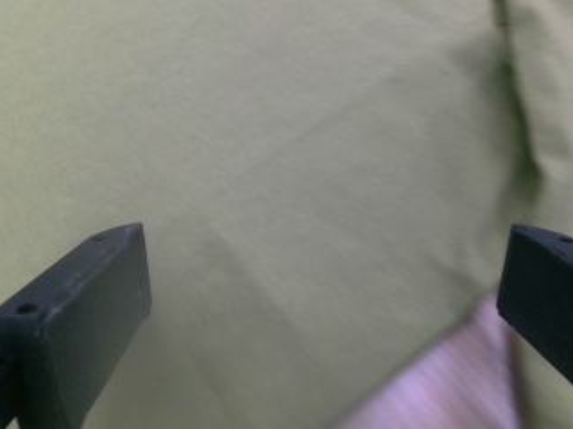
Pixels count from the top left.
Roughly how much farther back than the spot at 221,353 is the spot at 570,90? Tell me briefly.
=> Roughly 0.040 metres farther from the camera.
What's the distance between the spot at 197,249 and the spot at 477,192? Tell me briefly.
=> I'd say 0.091 metres.
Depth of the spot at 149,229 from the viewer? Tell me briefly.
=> Estimated at 0.123 metres.
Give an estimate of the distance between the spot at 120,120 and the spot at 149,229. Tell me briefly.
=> Somewhere around 0.048 metres.
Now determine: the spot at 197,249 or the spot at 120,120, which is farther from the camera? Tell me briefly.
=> the spot at 120,120
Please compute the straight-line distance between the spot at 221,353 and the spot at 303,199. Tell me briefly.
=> 0.053 metres
